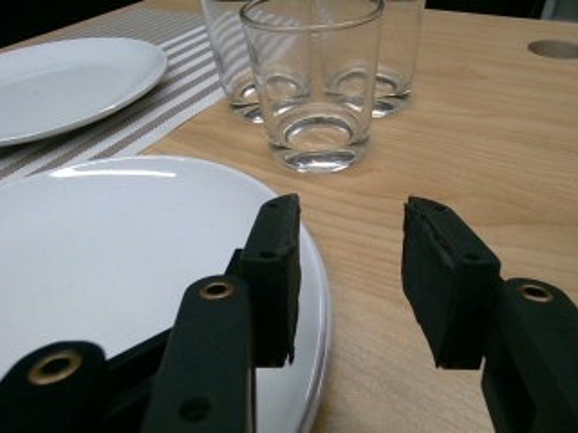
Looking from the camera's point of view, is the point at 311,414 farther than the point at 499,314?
Yes

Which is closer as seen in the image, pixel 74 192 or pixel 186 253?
pixel 186 253

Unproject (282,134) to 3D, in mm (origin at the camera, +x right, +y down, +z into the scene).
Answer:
(-3, -46, 221)

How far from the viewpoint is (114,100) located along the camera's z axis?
32.1 centimetres

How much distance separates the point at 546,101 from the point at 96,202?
0.302m

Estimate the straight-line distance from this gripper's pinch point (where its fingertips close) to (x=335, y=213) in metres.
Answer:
0.094

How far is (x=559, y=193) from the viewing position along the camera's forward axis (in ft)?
0.647

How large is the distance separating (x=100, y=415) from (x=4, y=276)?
166mm

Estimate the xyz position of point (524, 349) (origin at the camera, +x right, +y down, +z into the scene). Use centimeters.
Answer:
(3.6, 2.0, 5.7)

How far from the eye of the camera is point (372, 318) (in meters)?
0.156

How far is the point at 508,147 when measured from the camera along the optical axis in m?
0.233

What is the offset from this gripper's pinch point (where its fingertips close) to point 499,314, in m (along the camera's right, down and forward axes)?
(0.020, 0.011, -0.044)

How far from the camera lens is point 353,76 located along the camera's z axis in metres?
0.193

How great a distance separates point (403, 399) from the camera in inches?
5.15

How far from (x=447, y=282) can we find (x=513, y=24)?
1.447 ft

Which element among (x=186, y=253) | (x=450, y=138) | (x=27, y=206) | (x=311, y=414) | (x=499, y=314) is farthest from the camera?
(x=450, y=138)

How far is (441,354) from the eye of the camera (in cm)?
7.7

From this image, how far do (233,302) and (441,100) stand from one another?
271mm

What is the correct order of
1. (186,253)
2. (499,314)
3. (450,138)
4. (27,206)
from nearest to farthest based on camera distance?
(499,314)
(186,253)
(27,206)
(450,138)

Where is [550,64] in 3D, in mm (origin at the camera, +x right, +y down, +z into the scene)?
(224, -131, 317)

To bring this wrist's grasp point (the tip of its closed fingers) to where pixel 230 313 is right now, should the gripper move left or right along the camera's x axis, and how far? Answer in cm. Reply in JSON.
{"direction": "left", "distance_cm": 2.8}

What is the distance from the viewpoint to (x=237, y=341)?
0.059m

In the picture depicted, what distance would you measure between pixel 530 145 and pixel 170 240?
0.715 feet

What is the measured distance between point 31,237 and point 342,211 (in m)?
0.154

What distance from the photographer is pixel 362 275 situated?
0.173 meters

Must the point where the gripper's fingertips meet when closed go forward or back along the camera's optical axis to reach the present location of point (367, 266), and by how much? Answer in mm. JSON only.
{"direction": "forward", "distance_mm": 65}
